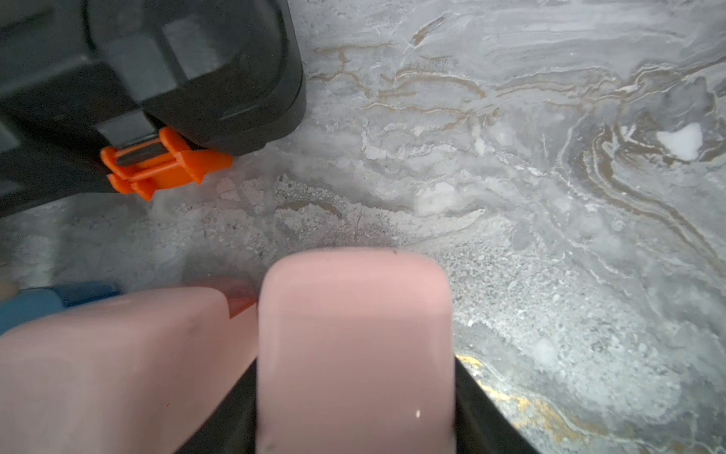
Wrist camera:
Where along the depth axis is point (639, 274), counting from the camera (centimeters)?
12.7 cm
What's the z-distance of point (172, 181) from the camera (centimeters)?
12.5 cm
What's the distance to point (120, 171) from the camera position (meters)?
0.110 m
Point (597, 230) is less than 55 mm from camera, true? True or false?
false
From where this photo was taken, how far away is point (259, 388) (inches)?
2.6 in
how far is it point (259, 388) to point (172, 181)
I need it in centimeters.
10.5 cm
